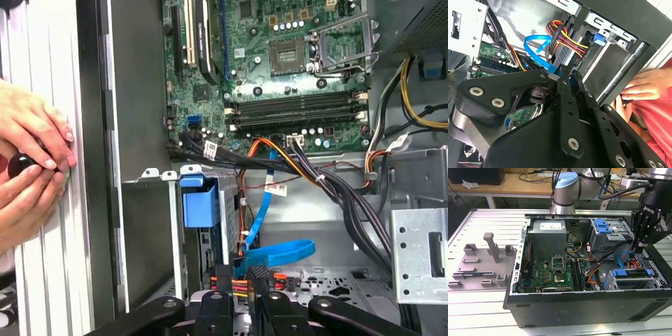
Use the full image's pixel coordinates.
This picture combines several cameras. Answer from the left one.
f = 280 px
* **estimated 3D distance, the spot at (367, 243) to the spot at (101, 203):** 21 centimetres.
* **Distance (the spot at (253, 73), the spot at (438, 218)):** 25 centimetres.
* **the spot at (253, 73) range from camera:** 35 centimetres.
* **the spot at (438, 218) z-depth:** 17 centimetres.
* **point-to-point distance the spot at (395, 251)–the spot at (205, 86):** 27 centimetres.
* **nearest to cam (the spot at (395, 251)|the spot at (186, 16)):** The spot at (395, 251).
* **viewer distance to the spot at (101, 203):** 21 centimetres.
